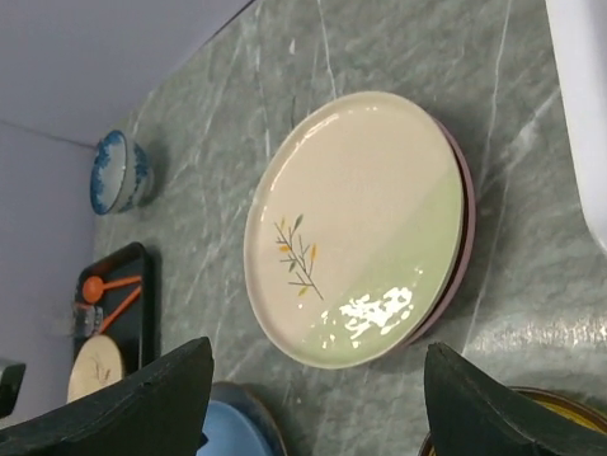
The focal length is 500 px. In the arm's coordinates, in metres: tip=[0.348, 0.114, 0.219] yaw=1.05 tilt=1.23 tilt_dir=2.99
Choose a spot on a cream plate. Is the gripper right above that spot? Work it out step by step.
Cream plate: at (356, 229)
Spot straight below the gripper: (574, 371)
Error right in the picture ≈ -0.131 m
Error up in the picture ≈ 0.106 m
Picture right, in the arm's axes = (cos(yaw), sin(yaw)) = (cos(1.05), sin(1.05)) = (0.498, 0.867)
Picture up, in the arm's axes = (-sin(yaw), cos(yaw)) = (-0.867, 0.498)
Move = error right × picture right + error up × picture up = -0.131 × (0.498, 0.867) + 0.106 × (-0.867, 0.498) = (-0.157, -0.061) m
Target = tip + move = (0.348, 0.114) + (-0.157, -0.061) = (0.191, 0.053) m
Length of the move = √((-0.157)² + (-0.061)²) = 0.168 m
Lined up (within 0.02 m)? 0.168 ≥ 0.02, so no
